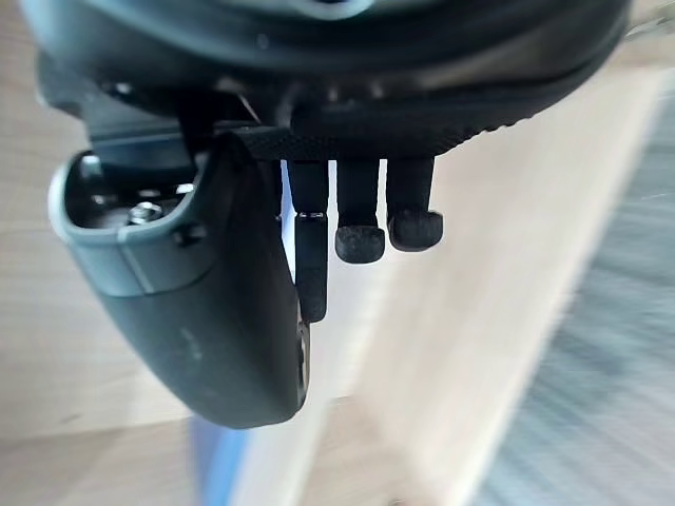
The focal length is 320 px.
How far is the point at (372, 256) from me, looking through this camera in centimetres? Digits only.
13.1
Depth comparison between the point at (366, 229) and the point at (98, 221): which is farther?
point at (366, 229)
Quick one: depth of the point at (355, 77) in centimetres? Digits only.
4.7
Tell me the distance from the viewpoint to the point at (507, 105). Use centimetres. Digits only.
5.7
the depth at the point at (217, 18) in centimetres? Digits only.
3.8
